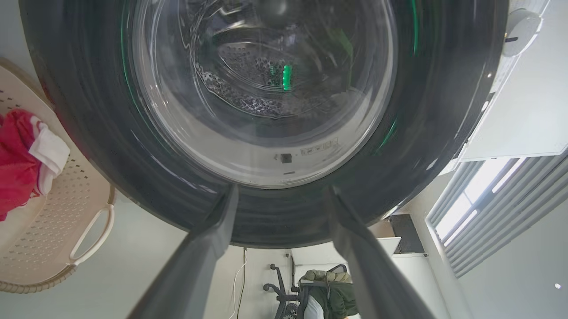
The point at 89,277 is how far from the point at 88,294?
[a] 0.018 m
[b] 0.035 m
b
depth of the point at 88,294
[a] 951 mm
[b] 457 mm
b
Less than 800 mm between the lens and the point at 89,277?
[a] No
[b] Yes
b
